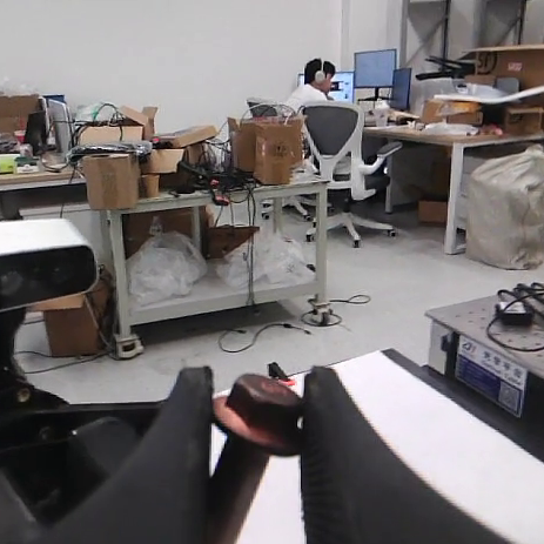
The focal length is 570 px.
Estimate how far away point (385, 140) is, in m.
4.043
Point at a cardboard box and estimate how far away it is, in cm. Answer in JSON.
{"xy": [8, 111], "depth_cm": 349.5}
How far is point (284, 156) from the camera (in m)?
2.513
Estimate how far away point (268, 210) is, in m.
3.223
